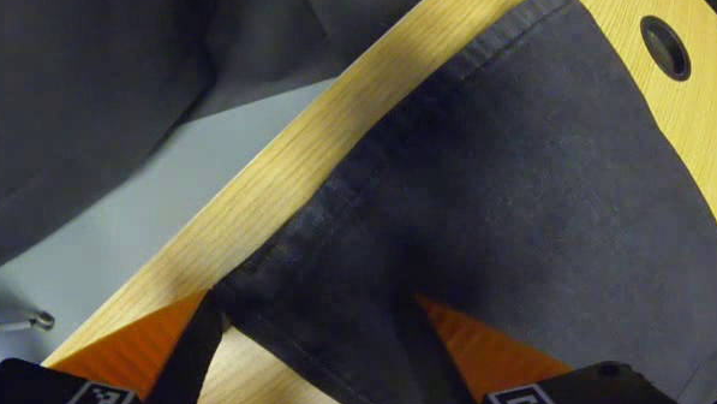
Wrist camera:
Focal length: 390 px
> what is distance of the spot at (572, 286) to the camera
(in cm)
About 15.7 cm
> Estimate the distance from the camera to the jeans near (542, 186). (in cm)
About 15.1 cm
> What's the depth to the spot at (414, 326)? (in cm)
About 13.4 cm
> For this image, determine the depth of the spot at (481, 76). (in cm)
About 14.2 cm
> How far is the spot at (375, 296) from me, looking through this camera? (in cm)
About 14.7 cm
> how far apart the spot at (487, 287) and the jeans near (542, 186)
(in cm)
About 5.2 cm
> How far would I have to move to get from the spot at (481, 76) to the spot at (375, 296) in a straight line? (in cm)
About 10.7 cm
